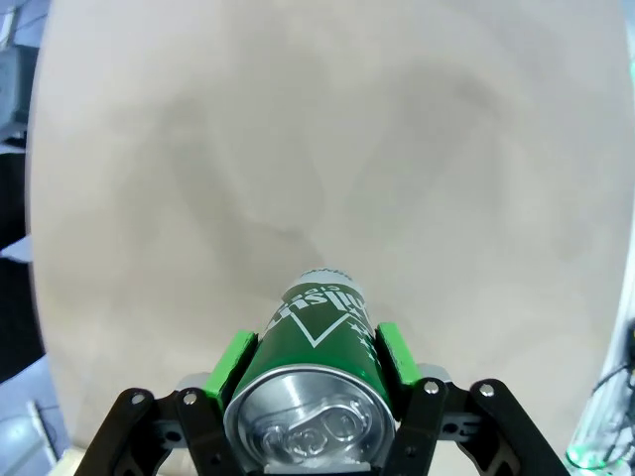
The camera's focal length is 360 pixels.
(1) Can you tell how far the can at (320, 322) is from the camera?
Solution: About 124 mm.
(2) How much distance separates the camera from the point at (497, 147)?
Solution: About 252 mm.
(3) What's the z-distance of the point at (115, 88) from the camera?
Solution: About 252 mm.
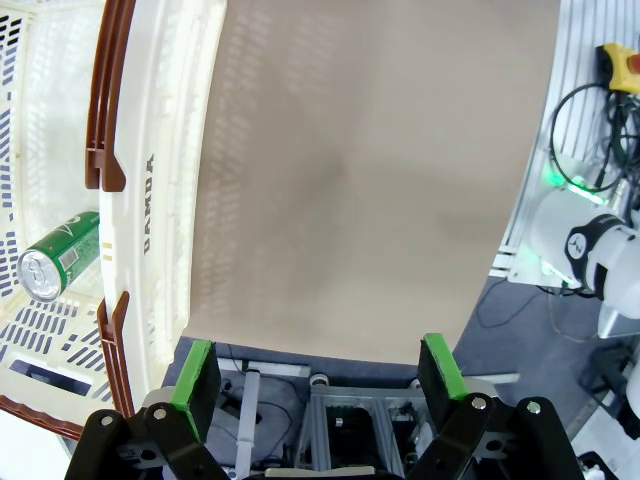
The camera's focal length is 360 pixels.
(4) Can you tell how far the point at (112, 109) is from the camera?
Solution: About 141 mm.
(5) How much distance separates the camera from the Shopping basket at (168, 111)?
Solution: About 227 mm.
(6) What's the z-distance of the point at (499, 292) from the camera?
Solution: About 1503 mm.
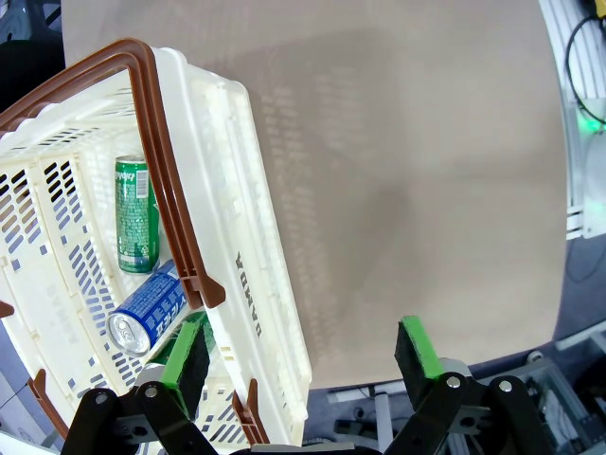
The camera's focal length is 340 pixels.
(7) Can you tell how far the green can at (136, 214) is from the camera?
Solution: About 343 mm.
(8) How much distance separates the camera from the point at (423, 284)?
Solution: About 380 mm.
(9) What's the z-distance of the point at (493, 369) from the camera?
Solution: About 1335 mm.
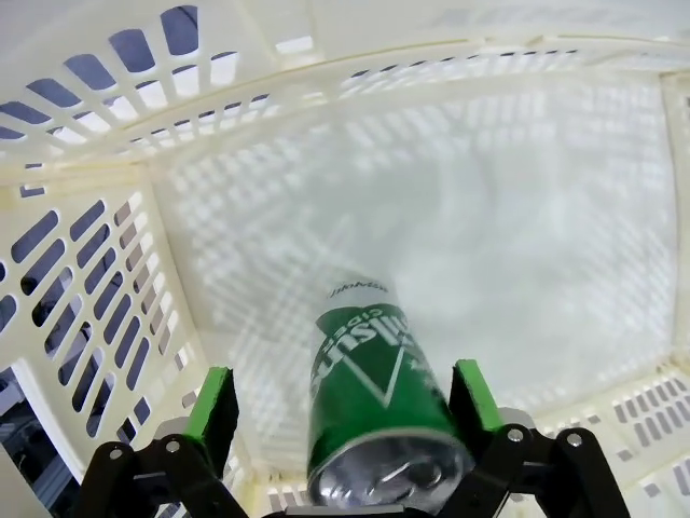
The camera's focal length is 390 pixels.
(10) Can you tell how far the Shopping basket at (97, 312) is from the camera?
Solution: About 143 mm.
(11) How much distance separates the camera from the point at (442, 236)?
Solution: About 219 mm.
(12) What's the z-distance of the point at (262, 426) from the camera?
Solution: About 249 mm.
